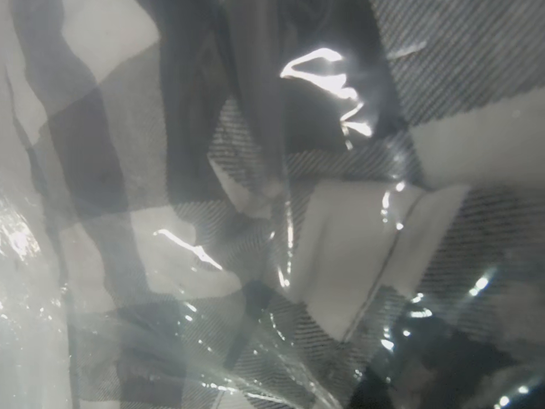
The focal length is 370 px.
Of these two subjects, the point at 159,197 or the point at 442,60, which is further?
the point at 159,197

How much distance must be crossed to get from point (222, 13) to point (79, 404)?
0.501ft

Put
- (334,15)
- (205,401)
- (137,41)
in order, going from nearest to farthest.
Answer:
(334,15), (137,41), (205,401)

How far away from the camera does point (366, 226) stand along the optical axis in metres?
0.10

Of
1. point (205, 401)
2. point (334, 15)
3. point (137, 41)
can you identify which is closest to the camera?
point (334, 15)

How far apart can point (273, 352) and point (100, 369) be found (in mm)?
78

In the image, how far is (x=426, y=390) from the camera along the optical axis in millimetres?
97

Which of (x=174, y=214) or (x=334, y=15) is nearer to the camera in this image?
(x=334, y=15)

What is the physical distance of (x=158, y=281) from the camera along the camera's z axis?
0.12 metres

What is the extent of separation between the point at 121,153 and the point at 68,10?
0.04 meters

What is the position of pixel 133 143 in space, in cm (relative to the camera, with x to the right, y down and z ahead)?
(-4.3, -1.7, 10.8)

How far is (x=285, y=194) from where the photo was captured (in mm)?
102

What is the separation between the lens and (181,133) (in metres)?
0.10

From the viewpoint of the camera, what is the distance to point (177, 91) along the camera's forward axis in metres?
0.10

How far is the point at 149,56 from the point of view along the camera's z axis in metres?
0.10

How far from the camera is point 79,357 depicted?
0.470ft

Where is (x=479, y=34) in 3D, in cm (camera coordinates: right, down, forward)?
(3.5, -2.8, 7.4)

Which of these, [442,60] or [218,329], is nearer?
[442,60]

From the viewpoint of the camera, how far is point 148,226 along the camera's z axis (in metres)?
0.12

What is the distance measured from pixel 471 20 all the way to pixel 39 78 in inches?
4.88

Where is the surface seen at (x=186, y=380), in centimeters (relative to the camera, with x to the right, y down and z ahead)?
(-3.0, 5.7, 12.4)
